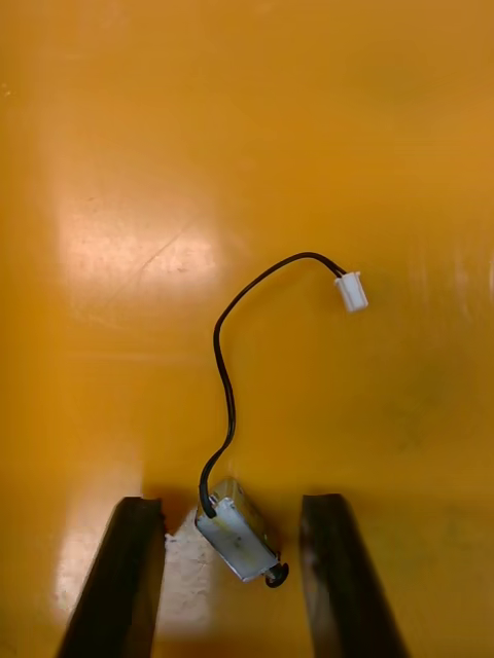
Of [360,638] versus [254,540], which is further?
[254,540]

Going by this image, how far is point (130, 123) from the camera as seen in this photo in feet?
0.315

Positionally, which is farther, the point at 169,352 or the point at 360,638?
the point at 169,352

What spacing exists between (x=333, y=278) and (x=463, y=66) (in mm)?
55

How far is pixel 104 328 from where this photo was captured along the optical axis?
0.102m

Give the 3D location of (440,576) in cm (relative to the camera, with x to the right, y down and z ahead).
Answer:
(5.3, 6.7, 10.3)

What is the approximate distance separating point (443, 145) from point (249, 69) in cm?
4.8

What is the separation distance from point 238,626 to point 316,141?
128mm

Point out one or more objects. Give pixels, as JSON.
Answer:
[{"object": "black cable", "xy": [220, 360]}]

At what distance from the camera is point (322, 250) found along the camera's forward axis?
0.315 feet

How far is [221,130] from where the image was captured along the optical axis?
0.095 metres

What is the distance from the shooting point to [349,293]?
9.0cm

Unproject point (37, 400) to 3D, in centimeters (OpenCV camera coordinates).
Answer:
(-5.3, 2.1, 10.6)

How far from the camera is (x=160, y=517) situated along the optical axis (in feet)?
0.305

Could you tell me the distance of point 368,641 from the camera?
0.063 m

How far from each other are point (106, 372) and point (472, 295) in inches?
3.61

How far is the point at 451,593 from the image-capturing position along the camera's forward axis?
0.104 m
